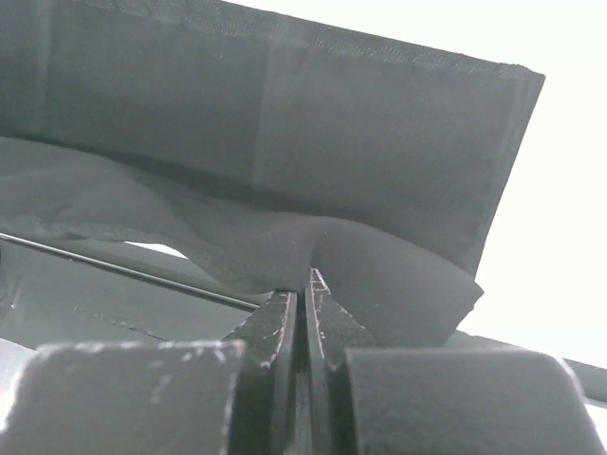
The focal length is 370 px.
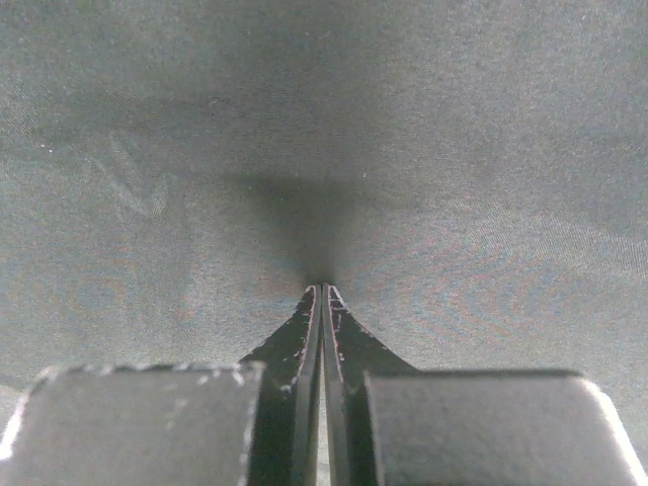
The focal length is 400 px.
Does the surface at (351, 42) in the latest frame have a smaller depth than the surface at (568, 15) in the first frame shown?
Yes.

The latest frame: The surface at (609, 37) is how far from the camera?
0.101 m.

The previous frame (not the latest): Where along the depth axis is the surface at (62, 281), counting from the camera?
0.441 m.

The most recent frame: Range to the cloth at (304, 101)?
0.112 m.

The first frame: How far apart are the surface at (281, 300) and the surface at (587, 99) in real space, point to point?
0.342 m.

